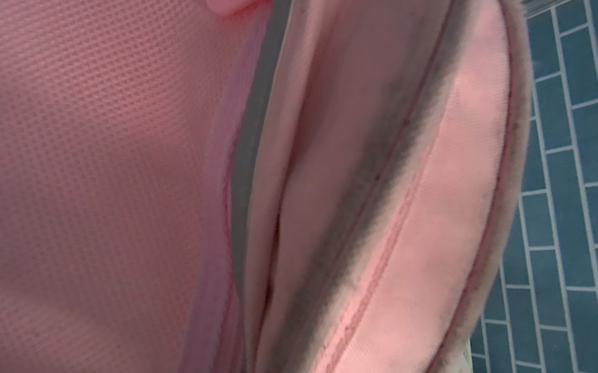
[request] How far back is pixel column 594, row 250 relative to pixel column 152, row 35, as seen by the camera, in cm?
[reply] About 49.1 centimeters.
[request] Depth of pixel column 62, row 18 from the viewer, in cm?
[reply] Roughly 9.4 centimeters from the viewpoint.
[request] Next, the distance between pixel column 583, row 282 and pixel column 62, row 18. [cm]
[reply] ~75.0 centimeters
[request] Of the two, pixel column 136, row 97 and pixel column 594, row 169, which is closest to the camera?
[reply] I'd say pixel column 136, row 97.
